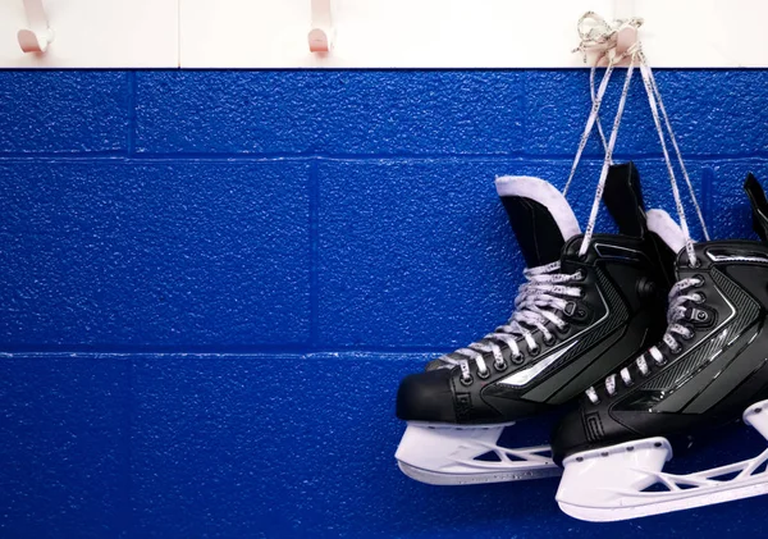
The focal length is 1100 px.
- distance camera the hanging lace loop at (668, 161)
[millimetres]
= 1168
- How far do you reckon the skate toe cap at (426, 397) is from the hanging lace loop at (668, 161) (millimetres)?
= 364
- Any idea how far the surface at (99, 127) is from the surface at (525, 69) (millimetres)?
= 471
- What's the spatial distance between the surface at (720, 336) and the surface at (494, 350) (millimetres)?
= 215
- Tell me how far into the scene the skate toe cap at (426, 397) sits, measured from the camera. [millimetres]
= 1079
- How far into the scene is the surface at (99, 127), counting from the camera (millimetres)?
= 1215
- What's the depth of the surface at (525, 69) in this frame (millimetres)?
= 1193
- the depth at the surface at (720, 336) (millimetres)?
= 1043
